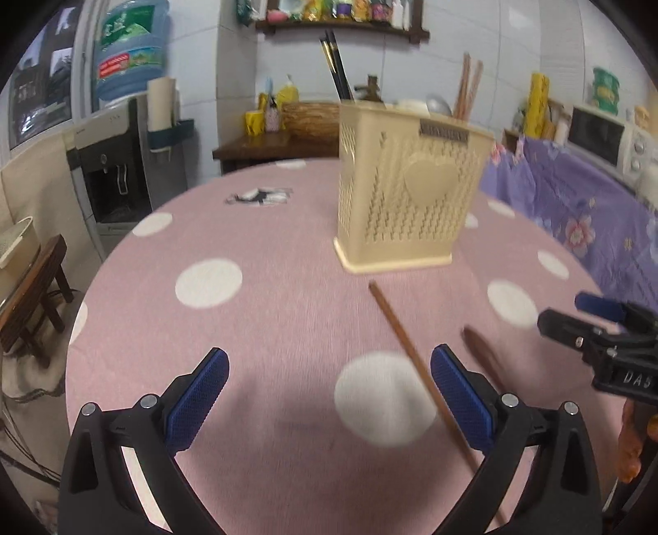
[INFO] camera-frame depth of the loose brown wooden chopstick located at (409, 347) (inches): 7.2
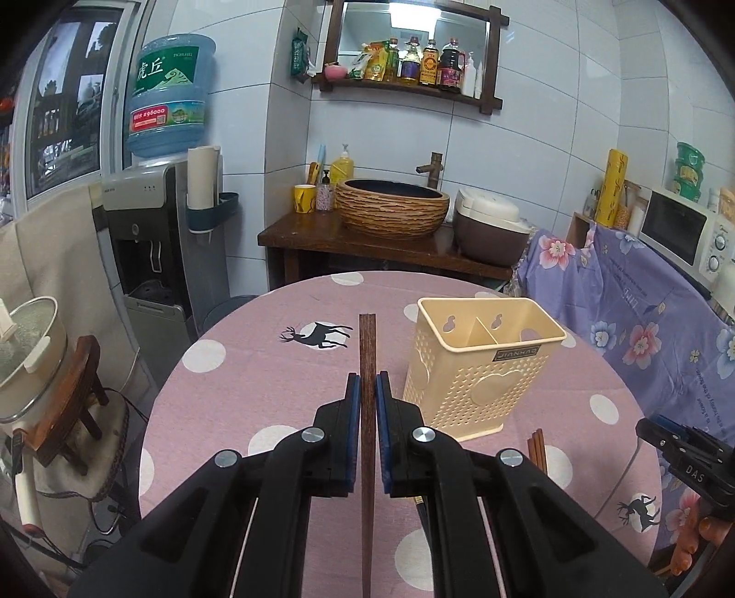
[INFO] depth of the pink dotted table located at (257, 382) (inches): 13.5
